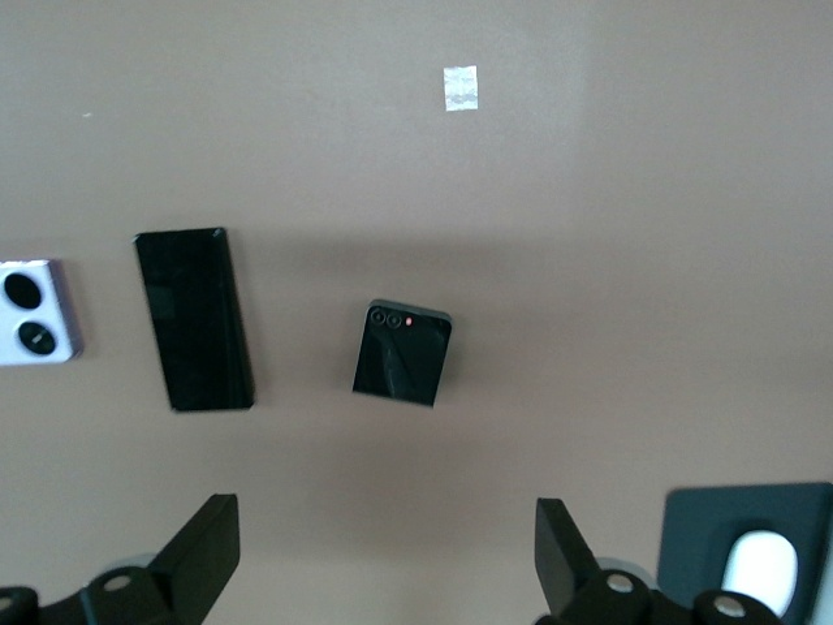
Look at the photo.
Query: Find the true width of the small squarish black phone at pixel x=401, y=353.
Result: roughly 0.070m
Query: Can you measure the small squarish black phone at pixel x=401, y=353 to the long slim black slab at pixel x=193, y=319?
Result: They're about 0.173m apart.
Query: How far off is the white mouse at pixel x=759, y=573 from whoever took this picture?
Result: Around 0.491m.
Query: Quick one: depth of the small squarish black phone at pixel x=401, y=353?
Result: 0.422m.
